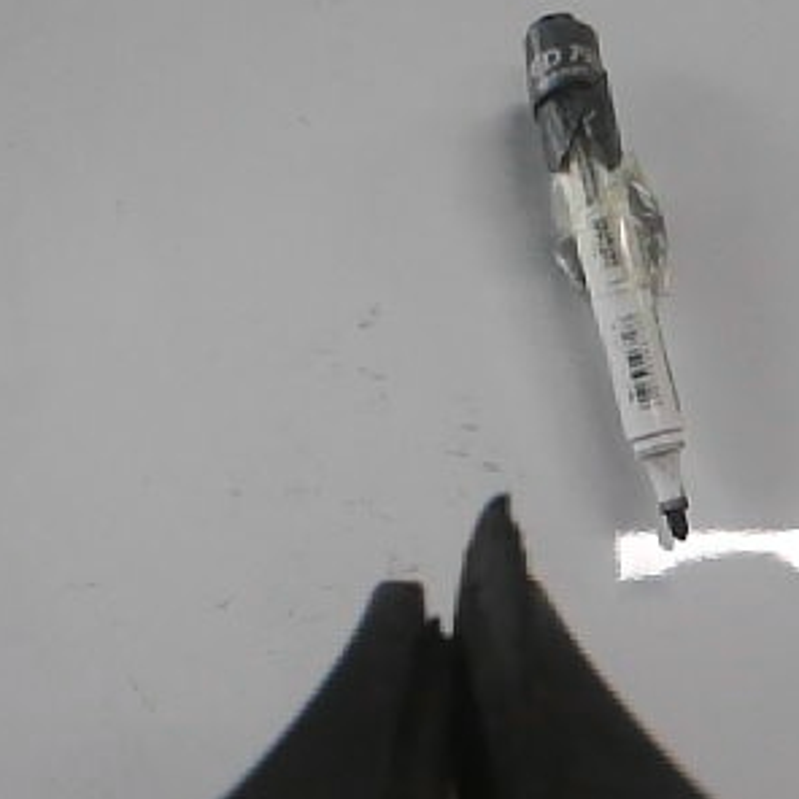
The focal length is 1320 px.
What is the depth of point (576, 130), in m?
0.34
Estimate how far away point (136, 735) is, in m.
0.34
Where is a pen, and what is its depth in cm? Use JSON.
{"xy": [608, 217], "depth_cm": 33.3}
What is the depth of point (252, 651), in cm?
34.0
